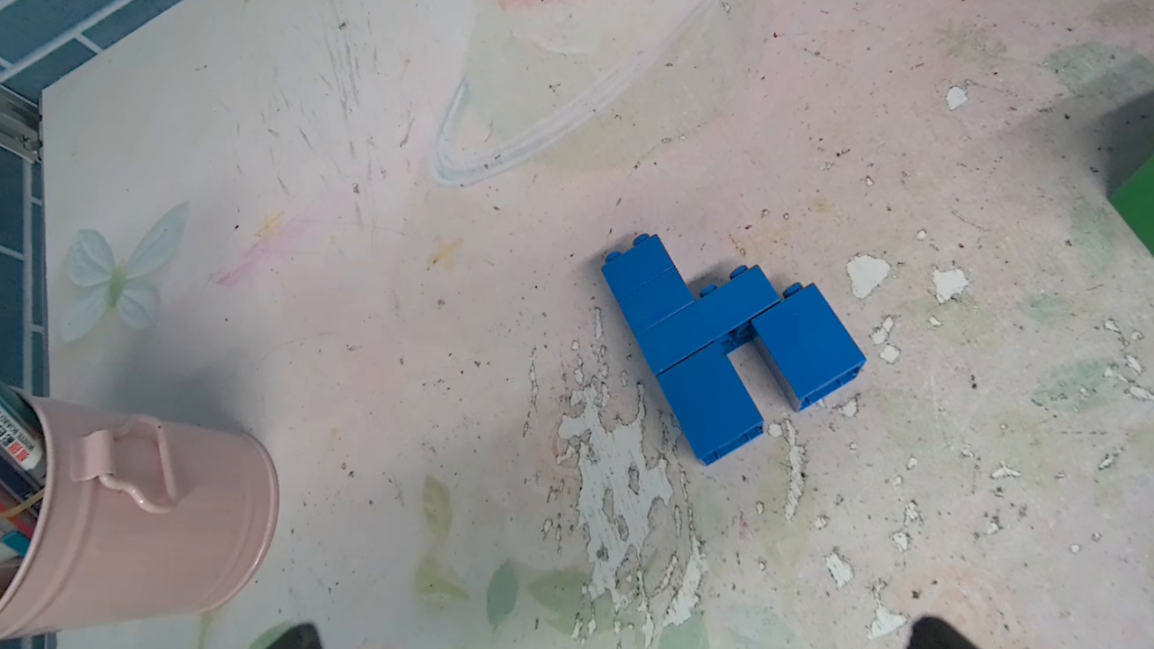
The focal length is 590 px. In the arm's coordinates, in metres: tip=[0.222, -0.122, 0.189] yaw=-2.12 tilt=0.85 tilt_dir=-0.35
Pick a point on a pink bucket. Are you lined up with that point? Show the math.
Pink bucket: at (156, 525)
Going straight down, the gripper lands at: (706, 564)
Error right in the image ≈ -0.233 m
Error up in the image ≈ 0.017 m
Image right, in the arm's axes = (cos(yaw), sin(yaw)) = (cos(-2.12), sin(-2.12)) = (-0.522, -0.853)
Image up, in the arm's axes = (-sin(yaw), cos(yaw)) = (0.853, -0.522)
Move = error right × image right + error up × image up = -0.233 × (-0.522, -0.853) + 0.017 × (0.853, -0.522) = (0.136, 0.190) m
New position = tip + move = (0.222, -0.122) + (0.136, 0.190) = (0.358, 0.068) m
Length of the move = √(0.136² + 0.190²) = 0.234 m
Lined up (within 0.02 m)? 0.234 ≥ 0.02, so no
